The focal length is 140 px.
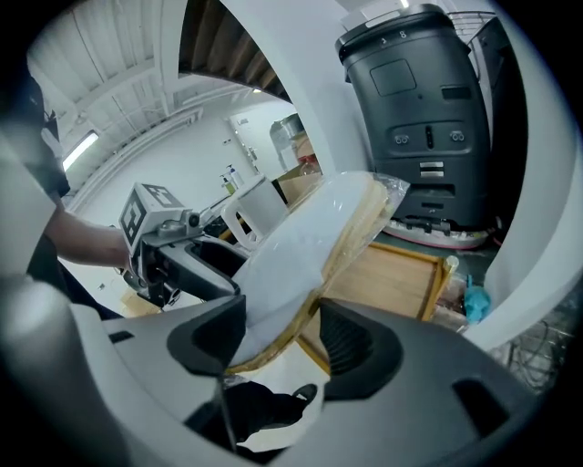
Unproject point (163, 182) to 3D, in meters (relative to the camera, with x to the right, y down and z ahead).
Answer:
(-2.392, -0.998, 2.118)

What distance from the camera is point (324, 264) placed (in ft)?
0.308

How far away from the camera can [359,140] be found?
0.697 meters

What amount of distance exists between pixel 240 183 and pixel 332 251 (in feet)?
3.030

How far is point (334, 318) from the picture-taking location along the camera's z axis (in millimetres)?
69

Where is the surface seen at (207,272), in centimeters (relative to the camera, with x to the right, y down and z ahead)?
(-7.5, 3.8, 12.2)

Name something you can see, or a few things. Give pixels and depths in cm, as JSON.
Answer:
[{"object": "slippers", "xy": [319, 238], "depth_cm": 10.1}]

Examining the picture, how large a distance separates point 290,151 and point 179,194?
2.402m

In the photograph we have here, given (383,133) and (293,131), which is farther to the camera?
(293,131)

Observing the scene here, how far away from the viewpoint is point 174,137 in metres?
2.004

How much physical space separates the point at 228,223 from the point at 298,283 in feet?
1.066

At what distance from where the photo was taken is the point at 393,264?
25.1 centimetres

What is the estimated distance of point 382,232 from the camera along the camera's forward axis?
2.454ft

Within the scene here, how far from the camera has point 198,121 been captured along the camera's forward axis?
2156 mm

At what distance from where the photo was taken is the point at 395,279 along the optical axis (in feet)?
0.750

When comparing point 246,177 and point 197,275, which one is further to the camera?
point 246,177

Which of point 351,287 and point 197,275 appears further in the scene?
point 351,287

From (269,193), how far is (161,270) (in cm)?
32.5
